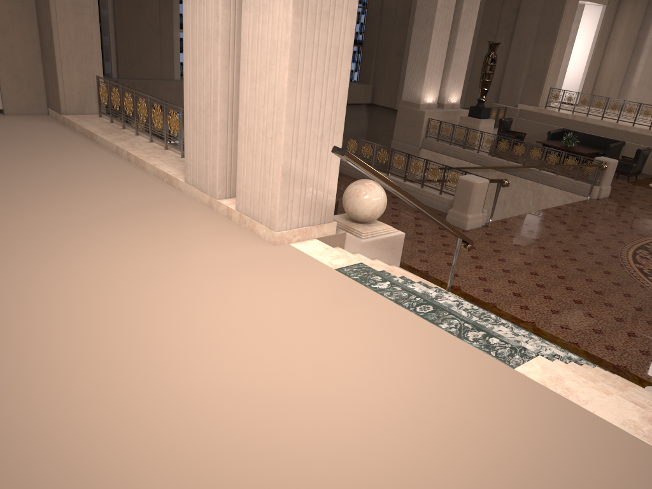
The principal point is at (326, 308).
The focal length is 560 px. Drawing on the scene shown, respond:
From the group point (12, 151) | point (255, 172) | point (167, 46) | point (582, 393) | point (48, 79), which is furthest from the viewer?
point (167, 46)

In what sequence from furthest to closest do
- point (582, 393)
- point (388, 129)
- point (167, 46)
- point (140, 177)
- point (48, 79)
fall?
point (388, 129) → point (167, 46) → point (48, 79) → point (140, 177) → point (582, 393)

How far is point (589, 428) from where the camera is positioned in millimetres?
3200

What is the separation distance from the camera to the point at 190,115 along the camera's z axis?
19.2ft

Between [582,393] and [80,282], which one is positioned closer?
[582,393]

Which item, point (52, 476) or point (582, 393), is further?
point (582, 393)

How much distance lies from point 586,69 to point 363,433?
70.5 feet

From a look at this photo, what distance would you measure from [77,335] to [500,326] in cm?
332

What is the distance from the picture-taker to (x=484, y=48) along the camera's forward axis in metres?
18.6

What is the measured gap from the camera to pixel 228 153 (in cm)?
569

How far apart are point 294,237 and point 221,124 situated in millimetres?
1362

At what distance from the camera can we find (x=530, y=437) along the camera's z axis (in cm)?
307

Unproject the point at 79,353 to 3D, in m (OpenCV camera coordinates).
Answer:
(-1.47, 0.26, 3.33)

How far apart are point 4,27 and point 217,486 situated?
8.96 metres

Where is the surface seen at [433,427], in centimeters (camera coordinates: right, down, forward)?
(59, 65, 306)

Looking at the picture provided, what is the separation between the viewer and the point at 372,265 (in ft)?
17.7

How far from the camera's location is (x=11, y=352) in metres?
3.27

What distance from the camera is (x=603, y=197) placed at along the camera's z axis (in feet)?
40.8

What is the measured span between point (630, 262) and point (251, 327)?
24.0 feet

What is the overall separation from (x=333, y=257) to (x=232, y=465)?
277cm

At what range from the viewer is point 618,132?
15.8 metres

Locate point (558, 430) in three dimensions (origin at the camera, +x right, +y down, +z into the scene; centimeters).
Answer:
(131, 68, 316)

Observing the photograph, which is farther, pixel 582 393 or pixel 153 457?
pixel 582 393
